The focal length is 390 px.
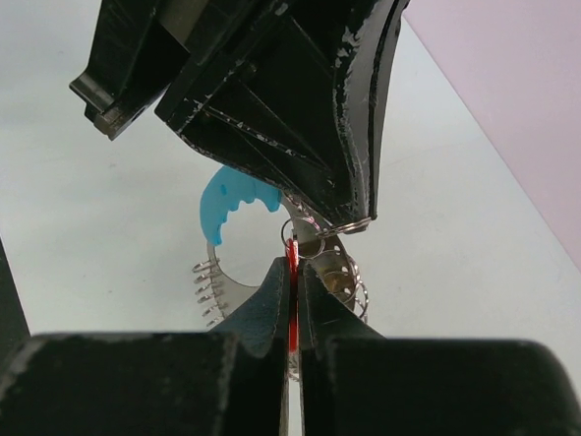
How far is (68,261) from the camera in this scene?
308 mm

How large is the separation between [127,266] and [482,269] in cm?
43.8

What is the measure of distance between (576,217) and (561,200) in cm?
3.3

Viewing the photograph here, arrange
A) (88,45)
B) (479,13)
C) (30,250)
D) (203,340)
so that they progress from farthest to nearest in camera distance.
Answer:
(479,13)
(88,45)
(30,250)
(203,340)

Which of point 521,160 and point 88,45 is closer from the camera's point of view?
point 88,45

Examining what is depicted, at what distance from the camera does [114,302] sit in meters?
0.308

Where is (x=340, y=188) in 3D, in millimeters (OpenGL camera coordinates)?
(18, 11, -139)

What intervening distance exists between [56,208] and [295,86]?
11.56 inches

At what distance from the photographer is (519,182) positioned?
0.653 metres

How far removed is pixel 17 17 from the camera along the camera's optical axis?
393mm

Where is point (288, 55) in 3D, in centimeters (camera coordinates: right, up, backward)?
(-0.1, 4.2, -10.1)

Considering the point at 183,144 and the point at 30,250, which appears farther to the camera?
the point at 183,144

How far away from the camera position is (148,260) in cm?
33.4

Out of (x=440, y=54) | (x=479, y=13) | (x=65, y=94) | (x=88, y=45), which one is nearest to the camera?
(x=65, y=94)

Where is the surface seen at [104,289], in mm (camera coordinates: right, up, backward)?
(-149, -58, -309)

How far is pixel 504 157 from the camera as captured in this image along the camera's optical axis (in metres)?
0.665

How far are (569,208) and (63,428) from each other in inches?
29.03

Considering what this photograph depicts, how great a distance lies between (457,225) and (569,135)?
0.245 metres

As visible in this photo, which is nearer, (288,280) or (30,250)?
(288,280)

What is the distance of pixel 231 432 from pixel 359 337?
0.041 metres

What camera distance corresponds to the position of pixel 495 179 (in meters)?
0.626

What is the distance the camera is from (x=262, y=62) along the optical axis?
0.106 metres

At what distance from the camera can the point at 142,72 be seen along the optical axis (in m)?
0.109
